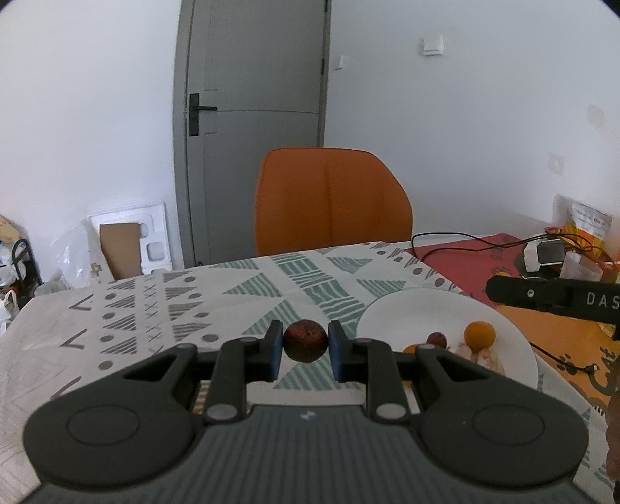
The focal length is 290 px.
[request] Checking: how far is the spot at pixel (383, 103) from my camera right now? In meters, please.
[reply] 1.147 m
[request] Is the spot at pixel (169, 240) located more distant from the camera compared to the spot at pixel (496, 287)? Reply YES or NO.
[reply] YES
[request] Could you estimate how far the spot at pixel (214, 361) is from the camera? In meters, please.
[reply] 0.091 m
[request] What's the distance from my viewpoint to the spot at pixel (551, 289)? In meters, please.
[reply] 0.108 m
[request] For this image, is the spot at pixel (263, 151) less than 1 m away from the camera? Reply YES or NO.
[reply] NO
